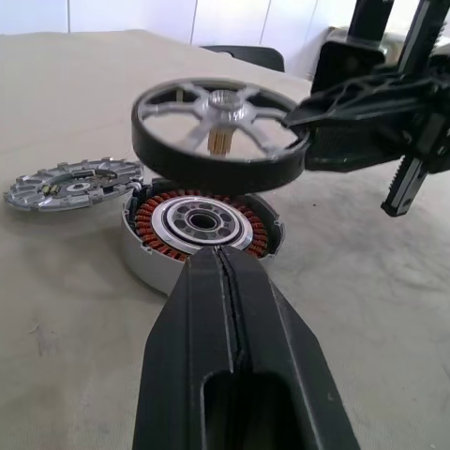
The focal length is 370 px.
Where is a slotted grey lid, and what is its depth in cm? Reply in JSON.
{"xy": [72, 184], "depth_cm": 23.0}
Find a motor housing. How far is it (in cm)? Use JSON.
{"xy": [198, 233], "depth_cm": 18.4}
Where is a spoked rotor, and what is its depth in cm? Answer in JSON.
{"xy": [218, 136], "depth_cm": 16.4}
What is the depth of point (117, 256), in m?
0.197
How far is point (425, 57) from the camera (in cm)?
16.7
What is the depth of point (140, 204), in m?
0.202
